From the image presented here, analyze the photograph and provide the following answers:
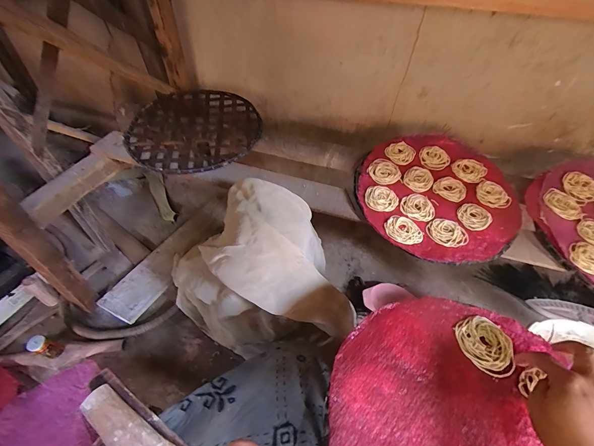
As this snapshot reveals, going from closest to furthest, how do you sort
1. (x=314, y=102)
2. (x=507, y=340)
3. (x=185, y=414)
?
(x=507, y=340) → (x=185, y=414) → (x=314, y=102)

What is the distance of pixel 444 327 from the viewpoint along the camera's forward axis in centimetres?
40.6

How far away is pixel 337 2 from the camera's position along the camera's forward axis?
76.4cm

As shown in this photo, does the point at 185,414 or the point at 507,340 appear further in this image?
the point at 185,414

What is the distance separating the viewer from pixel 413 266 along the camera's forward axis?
0.976 metres

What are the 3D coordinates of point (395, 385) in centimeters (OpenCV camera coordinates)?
(12.1, 20.0, 35.5)

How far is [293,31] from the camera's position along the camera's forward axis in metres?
0.862

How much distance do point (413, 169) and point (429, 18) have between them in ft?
1.293

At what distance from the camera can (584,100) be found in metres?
0.722

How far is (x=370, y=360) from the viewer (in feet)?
1.218

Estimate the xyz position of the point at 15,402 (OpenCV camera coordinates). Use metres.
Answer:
(-0.634, 0.406, 0.650)

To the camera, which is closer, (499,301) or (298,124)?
(499,301)

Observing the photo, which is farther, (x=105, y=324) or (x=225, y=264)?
(x=105, y=324)

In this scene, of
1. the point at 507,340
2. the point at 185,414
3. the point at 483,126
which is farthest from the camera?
the point at 483,126

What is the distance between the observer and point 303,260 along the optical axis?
51.8cm

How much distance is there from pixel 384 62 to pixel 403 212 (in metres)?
0.487

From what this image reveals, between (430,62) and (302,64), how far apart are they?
0.379 metres

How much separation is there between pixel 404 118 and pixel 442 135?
204 millimetres

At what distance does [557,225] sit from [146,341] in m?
0.992

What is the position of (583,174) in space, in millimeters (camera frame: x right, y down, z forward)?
(650, -109, 654)

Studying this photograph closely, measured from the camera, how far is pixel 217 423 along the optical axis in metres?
0.467

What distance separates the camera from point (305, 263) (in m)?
0.523

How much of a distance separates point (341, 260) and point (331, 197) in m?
0.356
